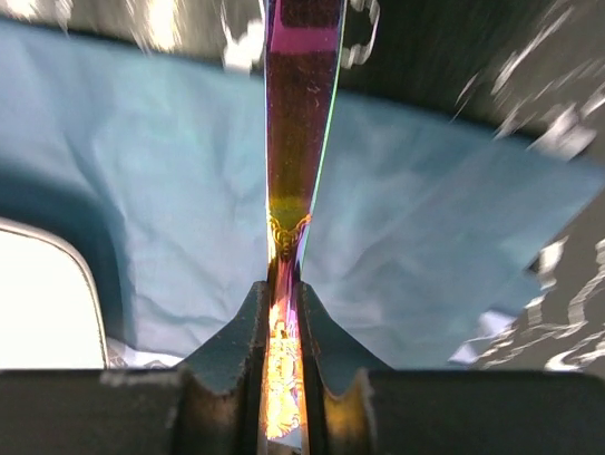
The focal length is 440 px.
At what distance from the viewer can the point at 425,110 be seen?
166mm

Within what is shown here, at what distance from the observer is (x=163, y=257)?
23.4cm

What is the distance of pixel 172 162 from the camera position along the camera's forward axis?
0.19 metres

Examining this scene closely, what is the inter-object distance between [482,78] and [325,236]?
0.307 feet

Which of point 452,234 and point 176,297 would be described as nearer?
point 452,234

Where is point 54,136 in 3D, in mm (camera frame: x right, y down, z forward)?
(-113, -41, 195)

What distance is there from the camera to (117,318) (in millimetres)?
273

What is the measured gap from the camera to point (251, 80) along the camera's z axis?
166mm

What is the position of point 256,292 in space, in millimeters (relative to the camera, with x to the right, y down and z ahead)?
(-14, 20, 135)

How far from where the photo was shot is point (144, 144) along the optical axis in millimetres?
190

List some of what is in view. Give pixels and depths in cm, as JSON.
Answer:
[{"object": "iridescent utensil", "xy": [301, 98], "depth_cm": 11.3}]

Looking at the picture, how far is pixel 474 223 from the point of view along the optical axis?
0.624ft

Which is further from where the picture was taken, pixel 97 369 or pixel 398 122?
pixel 398 122

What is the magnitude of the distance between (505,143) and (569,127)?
0.073 ft

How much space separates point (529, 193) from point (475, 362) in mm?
119

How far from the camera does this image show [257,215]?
206 mm

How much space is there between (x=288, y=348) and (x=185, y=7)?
4.99 inches
